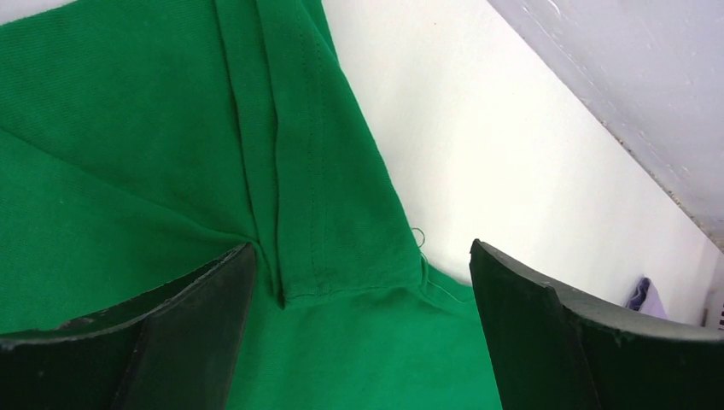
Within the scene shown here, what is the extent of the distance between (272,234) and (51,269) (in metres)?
0.074

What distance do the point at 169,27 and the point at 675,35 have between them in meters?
0.256

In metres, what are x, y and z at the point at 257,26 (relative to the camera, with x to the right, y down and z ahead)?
(-0.043, -0.071, 0.144)

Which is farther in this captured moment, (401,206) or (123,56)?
(401,206)

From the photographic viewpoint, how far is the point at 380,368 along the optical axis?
19.5 centimetres

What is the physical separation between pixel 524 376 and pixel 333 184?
10.3 centimetres

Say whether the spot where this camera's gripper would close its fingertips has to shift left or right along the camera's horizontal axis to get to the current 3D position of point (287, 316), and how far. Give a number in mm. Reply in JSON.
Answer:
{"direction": "left", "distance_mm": 34}

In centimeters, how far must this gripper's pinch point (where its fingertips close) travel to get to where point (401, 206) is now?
4.4

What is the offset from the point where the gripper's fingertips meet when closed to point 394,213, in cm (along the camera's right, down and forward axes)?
(1.4, -1.5, 2.8)

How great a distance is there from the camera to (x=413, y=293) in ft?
0.649

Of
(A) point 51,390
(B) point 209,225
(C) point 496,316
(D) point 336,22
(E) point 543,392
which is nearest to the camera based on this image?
(A) point 51,390

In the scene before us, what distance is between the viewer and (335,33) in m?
0.165

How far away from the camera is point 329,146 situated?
16.0cm

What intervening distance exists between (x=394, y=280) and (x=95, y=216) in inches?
5.00

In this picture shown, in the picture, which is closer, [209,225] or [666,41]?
[209,225]

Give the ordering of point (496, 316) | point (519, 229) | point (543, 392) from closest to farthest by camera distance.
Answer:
point (543, 392) < point (496, 316) < point (519, 229)

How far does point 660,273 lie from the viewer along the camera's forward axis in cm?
37.5

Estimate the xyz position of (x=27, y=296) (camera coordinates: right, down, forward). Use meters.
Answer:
(-0.110, 0.029, 0.118)

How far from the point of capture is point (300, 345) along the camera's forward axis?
0.171 metres

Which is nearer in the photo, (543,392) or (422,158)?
(543,392)

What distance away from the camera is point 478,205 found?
0.224 meters

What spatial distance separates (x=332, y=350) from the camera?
17.9 centimetres

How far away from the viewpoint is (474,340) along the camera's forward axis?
231mm

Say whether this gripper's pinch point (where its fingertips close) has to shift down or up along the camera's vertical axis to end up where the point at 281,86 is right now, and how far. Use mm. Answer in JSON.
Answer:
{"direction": "up", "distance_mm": 67}

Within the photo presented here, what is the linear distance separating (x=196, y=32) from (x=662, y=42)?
0.814 ft

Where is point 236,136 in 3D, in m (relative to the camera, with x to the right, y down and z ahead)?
(-0.052, -0.028, 0.146)

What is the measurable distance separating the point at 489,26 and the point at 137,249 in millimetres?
213
